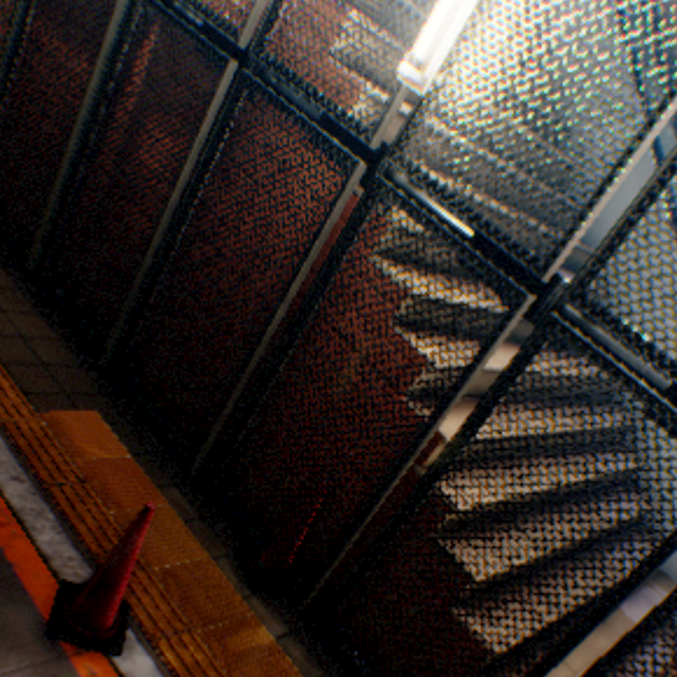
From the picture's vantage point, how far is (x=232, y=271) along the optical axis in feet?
16.6

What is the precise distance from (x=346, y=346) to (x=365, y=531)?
117 centimetres

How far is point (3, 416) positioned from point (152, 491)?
42.3 inches

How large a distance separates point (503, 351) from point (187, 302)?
2284 mm

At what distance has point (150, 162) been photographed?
19.7 ft

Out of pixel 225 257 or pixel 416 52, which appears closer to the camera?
pixel 416 52

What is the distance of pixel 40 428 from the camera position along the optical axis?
4921 millimetres

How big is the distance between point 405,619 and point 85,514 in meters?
2.07

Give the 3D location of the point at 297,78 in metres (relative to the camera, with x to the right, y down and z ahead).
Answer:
(-0.26, -1.47, 4.82)

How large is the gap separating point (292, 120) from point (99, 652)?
10.7 ft

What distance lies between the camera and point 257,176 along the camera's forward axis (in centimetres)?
533

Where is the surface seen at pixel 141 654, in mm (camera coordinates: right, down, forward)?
(-1058, 1678, 3691)

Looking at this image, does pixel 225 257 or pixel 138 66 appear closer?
pixel 225 257

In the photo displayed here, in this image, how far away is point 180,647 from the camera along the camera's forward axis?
3.86m

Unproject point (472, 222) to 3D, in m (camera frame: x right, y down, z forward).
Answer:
(0.68, -0.55, 4.07)

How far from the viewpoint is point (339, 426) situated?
4.45 meters

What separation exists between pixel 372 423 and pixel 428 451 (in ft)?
1.26

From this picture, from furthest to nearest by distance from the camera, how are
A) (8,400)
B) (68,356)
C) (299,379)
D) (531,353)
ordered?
(68,356)
(8,400)
(299,379)
(531,353)

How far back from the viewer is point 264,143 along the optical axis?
4942mm

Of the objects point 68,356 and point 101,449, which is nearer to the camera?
point 101,449

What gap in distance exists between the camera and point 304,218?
5.07m

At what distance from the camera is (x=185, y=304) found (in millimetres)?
5703

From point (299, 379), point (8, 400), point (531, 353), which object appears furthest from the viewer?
point (8, 400)
